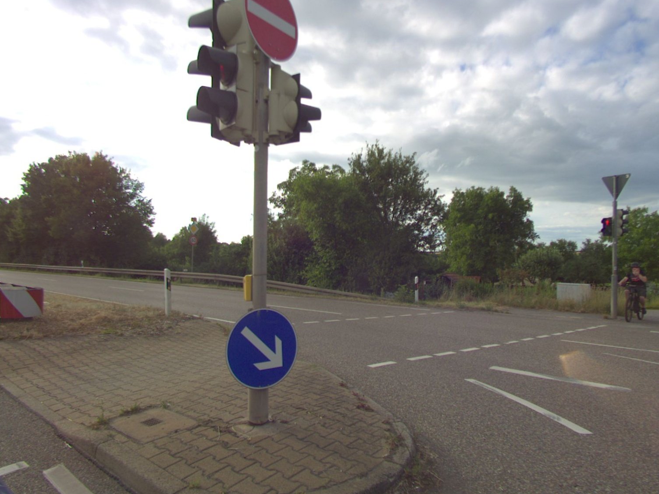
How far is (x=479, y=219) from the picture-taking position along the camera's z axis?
53718mm

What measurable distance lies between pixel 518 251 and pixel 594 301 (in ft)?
164

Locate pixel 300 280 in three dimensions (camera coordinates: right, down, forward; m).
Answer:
(-1.62, 1.83, 24.55)

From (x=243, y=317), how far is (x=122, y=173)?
3918 cm

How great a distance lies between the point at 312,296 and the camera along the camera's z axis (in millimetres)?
19364

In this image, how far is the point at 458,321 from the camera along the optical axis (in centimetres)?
1239

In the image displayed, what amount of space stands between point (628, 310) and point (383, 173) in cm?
1039

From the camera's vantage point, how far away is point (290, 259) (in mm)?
24988

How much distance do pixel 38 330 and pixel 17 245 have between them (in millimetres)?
63400

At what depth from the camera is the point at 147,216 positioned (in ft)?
149

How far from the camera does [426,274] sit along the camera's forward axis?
69.5 metres

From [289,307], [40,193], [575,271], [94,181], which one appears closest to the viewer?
[289,307]

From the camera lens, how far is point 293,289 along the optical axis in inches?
802

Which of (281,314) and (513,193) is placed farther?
(513,193)

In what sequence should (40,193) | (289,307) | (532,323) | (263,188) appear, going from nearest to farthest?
(263,188) → (532,323) → (289,307) → (40,193)

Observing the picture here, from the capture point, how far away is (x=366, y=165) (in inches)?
817

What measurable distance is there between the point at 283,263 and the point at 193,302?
9.73 metres

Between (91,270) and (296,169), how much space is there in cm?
2204

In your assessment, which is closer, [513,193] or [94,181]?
[94,181]

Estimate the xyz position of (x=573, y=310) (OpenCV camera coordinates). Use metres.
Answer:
(8.42, 2.14, 15.19)

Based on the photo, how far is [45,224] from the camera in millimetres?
48570

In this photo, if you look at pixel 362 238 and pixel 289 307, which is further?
pixel 362 238

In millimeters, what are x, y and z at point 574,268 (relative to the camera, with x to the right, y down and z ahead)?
(28943, 2511, 52072)
